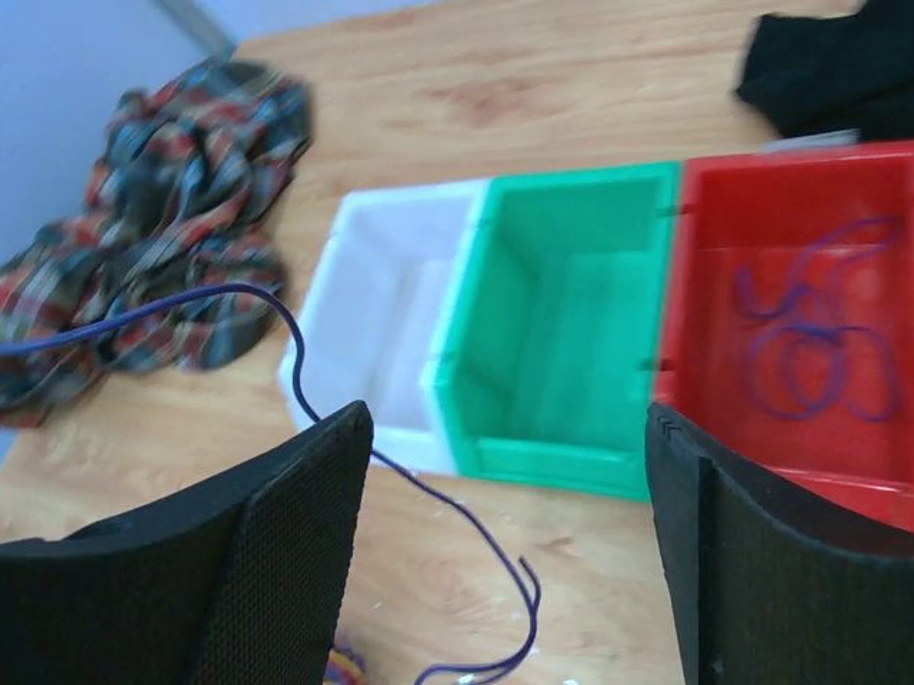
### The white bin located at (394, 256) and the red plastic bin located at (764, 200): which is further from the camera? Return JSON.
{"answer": "white bin"}

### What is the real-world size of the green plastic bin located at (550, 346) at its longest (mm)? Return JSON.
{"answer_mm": 183}

